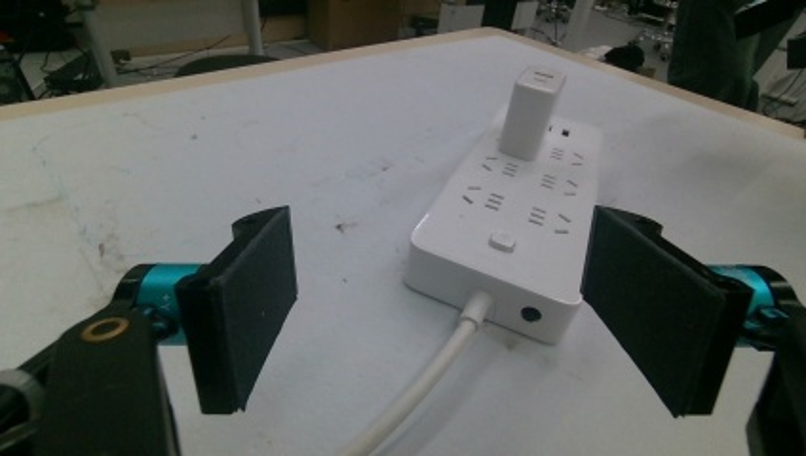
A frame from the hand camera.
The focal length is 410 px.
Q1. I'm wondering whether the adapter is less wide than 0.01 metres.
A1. No.

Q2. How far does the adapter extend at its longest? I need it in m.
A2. 0.062 metres.

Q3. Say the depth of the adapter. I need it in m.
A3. 0.261 metres.

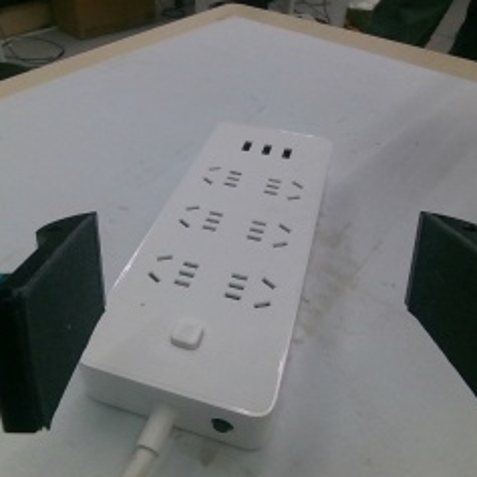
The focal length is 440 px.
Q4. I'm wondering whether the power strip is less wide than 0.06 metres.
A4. No.

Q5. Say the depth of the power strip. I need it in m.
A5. 0.219 metres.

